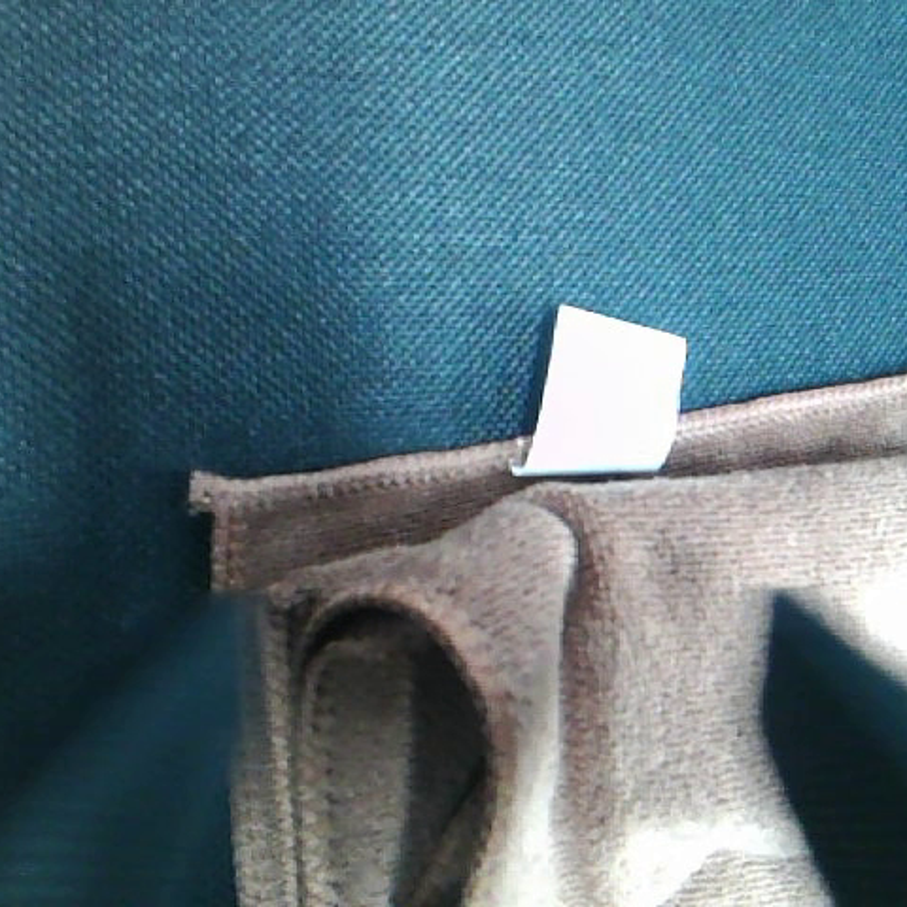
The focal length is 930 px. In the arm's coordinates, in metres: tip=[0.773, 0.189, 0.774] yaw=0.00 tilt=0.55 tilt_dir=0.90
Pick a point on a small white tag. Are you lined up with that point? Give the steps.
Small white tag: pixel (601, 395)
Where the gripper would land: (402, 607)
Offset right in the picture ≈ 0.039 m
Offset up in the picture ≈ 0.038 m
Picture right, in the arm's axes = (cos(yaw), sin(yaw)) = (cos(0.00), sin(0.00)) = (1.000, 0.000)
Picture up, in the arm's axes = (-sin(yaw), cos(yaw)) = (0.000, 1.000)
Move = offset right × picture right + offset up × picture up = 0.039 × (1.000, 0.000) + 0.038 × (0.000, 1.000) = (0.039, 0.038) m
Target = tip + move = (0.773, 0.189) + (0.039, 0.038) = (0.812, 0.227) m
Distance to move = √(0.039² + 0.038²) = 0.054 m
Lined up (within 0.02 m)? 0.054 ≥ 0.02, so no
